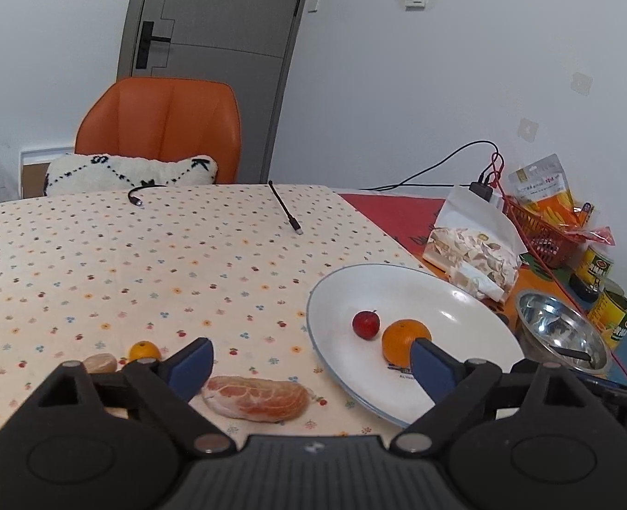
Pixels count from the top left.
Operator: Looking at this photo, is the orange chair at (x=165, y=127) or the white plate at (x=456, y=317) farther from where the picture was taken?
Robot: the orange chair
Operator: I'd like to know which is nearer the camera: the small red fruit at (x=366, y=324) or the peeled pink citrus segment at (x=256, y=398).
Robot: the peeled pink citrus segment
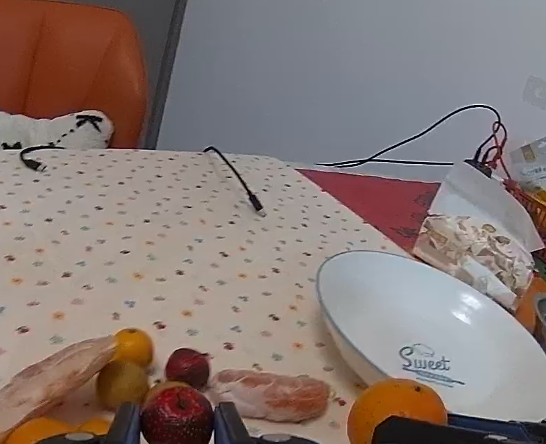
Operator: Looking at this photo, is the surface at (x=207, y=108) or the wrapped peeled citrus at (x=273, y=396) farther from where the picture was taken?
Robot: the surface at (x=207, y=108)
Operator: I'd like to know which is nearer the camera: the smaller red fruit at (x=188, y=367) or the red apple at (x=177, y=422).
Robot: the red apple
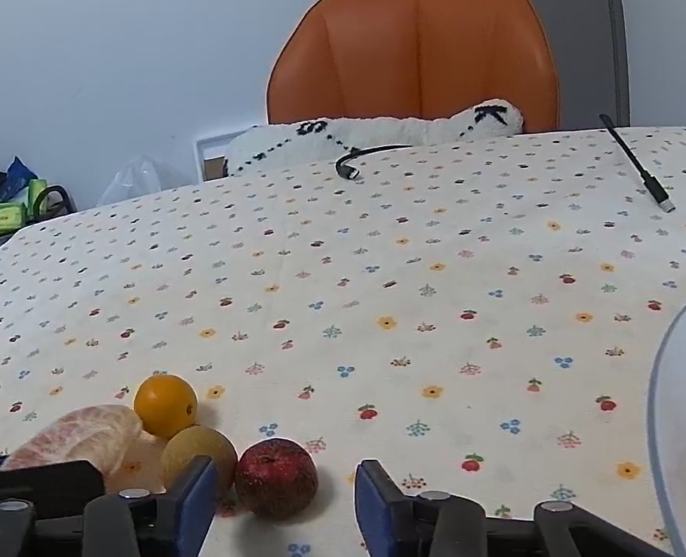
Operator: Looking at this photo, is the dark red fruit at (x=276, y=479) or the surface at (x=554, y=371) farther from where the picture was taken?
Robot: the surface at (x=554, y=371)
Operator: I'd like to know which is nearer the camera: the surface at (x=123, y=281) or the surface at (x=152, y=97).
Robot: the surface at (x=123, y=281)
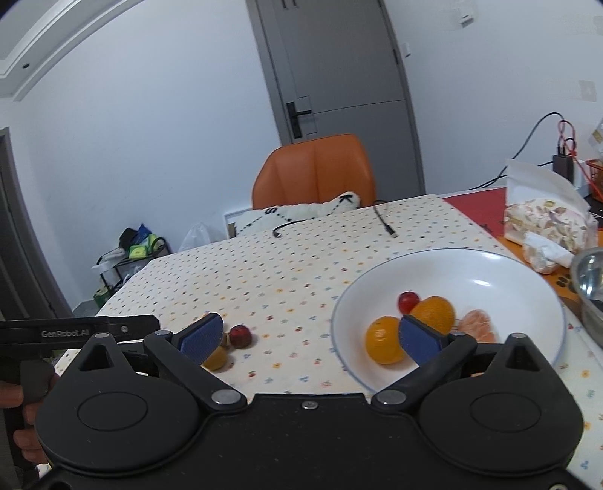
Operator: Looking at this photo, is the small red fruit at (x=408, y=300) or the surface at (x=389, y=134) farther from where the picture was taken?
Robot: the surface at (x=389, y=134)
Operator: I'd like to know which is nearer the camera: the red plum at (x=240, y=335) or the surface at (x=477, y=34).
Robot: the red plum at (x=240, y=335)
